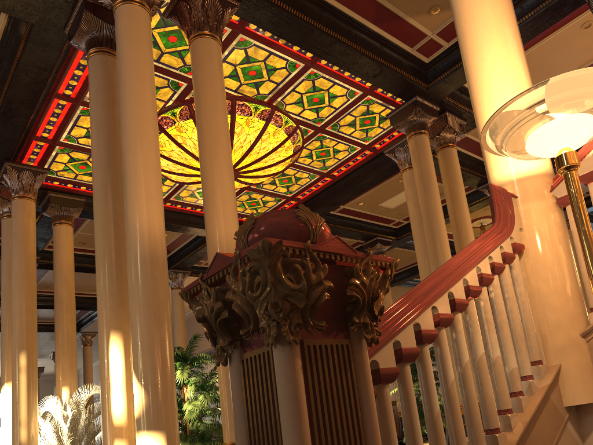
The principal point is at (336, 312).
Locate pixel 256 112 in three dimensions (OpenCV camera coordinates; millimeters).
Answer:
(-1335, -3251, 8183)

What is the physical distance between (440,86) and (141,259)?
5831mm

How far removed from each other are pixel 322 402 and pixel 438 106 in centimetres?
831

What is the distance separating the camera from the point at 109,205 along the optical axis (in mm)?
5255

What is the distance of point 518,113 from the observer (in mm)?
1830

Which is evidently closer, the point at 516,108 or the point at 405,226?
the point at 516,108

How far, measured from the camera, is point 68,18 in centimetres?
577

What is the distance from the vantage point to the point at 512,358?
2.32 m

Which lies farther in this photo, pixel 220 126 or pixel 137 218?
pixel 220 126

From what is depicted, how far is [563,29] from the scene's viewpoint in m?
7.64

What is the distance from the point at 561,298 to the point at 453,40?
20.9 ft

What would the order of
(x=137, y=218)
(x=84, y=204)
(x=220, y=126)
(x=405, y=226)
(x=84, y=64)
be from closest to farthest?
(x=137, y=218) → (x=220, y=126) → (x=84, y=64) → (x=84, y=204) → (x=405, y=226)

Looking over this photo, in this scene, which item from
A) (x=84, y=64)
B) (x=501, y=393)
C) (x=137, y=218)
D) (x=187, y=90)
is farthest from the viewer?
(x=187, y=90)

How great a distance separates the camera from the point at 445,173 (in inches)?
348

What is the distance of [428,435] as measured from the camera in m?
1.84

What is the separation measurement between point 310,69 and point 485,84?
5456 mm

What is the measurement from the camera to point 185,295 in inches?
58.6

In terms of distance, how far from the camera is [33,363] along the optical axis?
7948 millimetres

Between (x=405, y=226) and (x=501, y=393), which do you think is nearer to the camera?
(x=501, y=393)

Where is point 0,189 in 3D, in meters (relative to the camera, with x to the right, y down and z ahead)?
(-5.94, -2.17, 8.87)

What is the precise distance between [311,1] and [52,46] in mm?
3217

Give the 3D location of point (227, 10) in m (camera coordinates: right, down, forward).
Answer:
(-1.29, -3.47, 5.79)

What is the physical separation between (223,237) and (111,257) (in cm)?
116
